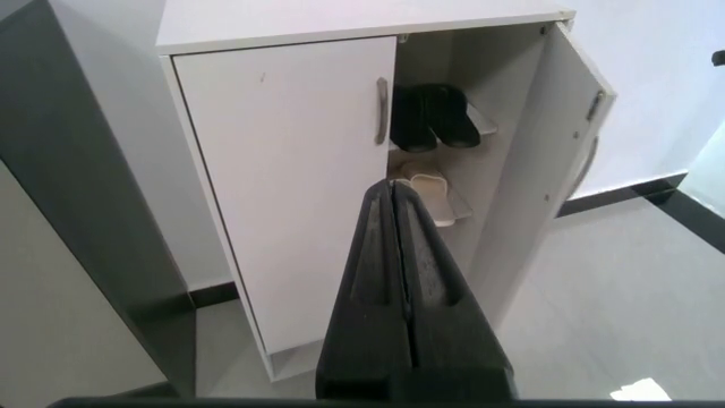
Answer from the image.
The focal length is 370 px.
Could you tell me how far apart the spot at pixel [509, 59] and the spot at pixel [404, 144] really are?
216 mm.
What margin of depth does the spot at pixel [707, 238] have over the spot at pixel [53, 192]?
795 mm.
From this vantage point, how far off is the spot at pixel [317, 71]?
418 mm.
depth of the spot at pixel [480, 217]
760 mm.
which is nearer, the spot at pixel [404, 144] or the spot at pixel [466, 33]
The spot at pixel [404, 144].
Guess how far the spot at pixel [509, 59] is from the lens.
593 mm.
